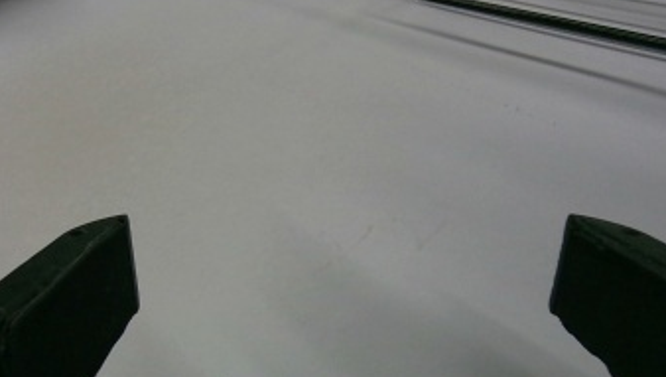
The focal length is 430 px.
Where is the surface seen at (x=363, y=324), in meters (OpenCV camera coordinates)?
(0.009, 0.043, 0.134)

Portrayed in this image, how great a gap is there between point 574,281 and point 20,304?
0.095 meters

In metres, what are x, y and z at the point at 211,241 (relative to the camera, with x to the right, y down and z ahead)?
(-0.047, 0.021, 0.163)

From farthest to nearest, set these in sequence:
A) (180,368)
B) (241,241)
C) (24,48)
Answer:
(24,48) > (241,241) > (180,368)

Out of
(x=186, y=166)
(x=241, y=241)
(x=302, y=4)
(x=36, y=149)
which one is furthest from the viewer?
(x=302, y=4)

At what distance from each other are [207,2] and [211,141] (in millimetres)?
136

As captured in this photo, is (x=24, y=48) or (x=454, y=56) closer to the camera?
(x=454, y=56)

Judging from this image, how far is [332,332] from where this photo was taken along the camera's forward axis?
0.438ft

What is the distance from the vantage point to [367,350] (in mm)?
129

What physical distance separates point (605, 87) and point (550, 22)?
4.9cm

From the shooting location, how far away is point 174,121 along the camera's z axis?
0.212 m

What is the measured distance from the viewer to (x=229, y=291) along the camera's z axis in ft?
0.486

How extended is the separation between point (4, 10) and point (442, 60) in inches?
14.38

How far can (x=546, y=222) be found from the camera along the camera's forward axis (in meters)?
0.147

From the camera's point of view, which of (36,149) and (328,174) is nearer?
(328,174)

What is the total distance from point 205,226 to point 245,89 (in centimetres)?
8.3

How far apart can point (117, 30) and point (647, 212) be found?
1.005 ft

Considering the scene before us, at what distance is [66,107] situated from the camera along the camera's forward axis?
23.7 centimetres

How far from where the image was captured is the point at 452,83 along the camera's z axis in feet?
0.640

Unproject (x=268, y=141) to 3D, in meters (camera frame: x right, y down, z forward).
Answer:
(-0.029, -0.021, 0.192)

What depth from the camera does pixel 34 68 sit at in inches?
10.72

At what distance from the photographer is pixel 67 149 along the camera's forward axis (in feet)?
0.700

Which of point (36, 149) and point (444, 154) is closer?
point (444, 154)
